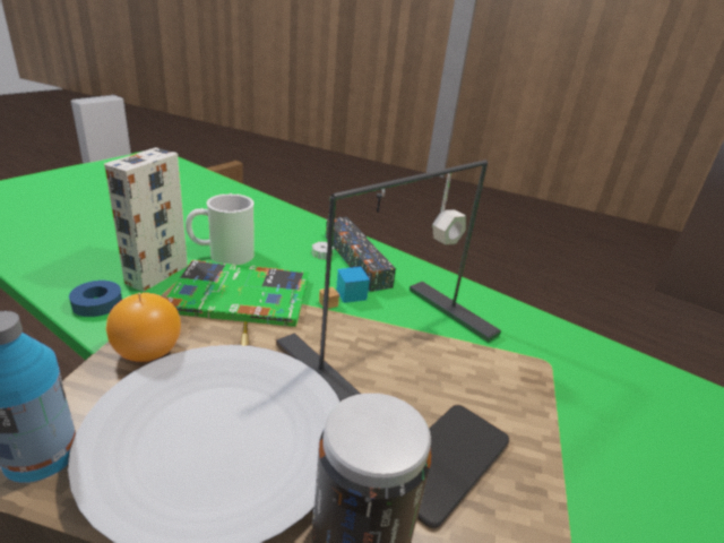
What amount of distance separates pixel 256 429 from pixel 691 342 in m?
2.023

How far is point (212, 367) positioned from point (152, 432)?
4.08 inches

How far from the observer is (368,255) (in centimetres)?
83.2

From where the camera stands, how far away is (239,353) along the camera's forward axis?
2.043 feet

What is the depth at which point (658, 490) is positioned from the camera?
0.530m

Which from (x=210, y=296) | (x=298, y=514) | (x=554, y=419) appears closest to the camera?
(x=298, y=514)

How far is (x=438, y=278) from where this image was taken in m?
0.864

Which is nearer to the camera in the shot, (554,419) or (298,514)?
(298,514)

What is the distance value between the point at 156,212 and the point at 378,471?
0.533 meters

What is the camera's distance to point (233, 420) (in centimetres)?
55.0

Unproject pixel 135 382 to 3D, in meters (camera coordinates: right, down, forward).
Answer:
(-0.253, 0.124, 0.564)

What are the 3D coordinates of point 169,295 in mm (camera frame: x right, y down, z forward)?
(-275, 35, 721)

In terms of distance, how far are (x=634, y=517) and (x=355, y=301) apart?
441 millimetres

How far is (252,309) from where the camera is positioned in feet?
2.335

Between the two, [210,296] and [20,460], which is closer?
[20,460]

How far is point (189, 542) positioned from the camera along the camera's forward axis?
1.371ft

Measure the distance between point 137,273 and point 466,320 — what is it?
1.591ft

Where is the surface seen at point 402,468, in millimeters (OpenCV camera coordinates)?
(28, 137, 353)

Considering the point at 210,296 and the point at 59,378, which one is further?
the point at 210,296

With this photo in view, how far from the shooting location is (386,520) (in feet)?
1.207

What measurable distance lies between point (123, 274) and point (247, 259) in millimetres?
190

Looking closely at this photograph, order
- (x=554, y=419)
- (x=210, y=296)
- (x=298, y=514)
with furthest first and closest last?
(x=210, y=296)
(x=554, y=419)
(x=298, y=514)

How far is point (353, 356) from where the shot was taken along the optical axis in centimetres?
66.6
